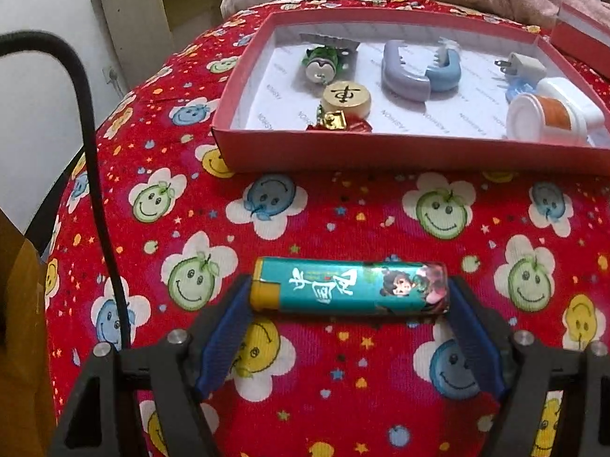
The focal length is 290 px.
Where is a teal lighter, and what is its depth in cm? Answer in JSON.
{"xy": [285, 284], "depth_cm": 10.8}
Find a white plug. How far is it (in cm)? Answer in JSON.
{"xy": [523, 66], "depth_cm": 18.7}
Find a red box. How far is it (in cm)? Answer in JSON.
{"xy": [246, 149], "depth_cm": 13.4}
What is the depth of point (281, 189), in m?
0.146
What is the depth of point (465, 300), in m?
0.094
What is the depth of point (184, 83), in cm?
21.2
